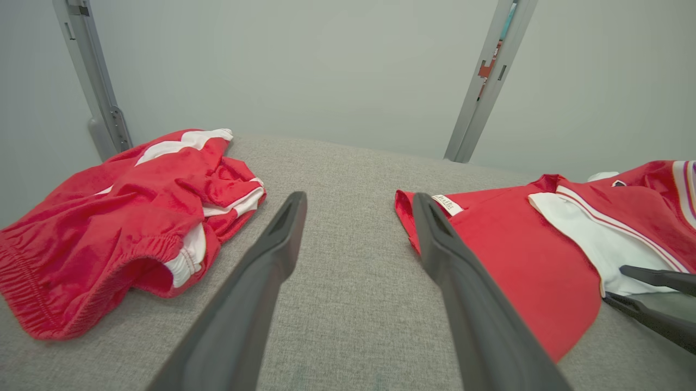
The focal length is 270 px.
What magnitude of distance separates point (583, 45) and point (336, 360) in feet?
2.60

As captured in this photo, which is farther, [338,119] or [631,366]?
[338,119]

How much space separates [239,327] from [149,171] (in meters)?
0.26

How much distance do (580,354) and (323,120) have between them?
2.154 feet

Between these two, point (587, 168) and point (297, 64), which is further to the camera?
point (587, 168)

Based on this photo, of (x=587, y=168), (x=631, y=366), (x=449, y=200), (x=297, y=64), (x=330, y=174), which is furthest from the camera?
(x=587, y=168)

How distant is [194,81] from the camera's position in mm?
696

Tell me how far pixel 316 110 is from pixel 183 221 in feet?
1.87

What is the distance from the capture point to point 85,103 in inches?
23.94

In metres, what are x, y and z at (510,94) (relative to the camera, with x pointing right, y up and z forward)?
(0.397, 0.226, 0.638)

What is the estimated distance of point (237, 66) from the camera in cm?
66.5

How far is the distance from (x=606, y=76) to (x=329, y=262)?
0.79 metres

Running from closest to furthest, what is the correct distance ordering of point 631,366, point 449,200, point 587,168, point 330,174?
point 631,366 → point 449,200 → point 330,174 → point 587,168

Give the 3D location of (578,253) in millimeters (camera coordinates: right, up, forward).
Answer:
(227, -66, 252)

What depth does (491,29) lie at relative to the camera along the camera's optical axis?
1.874 feet

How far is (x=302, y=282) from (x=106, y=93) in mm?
884

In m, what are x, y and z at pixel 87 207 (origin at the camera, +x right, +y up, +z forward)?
(-0.198, -0.016, 0.194)

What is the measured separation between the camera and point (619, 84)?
0.60m

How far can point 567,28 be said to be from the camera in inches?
21.79

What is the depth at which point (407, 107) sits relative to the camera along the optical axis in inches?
26.69

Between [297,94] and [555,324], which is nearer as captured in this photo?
[555,324]

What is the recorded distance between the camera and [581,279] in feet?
0.76

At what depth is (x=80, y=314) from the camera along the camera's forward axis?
0.15 meters
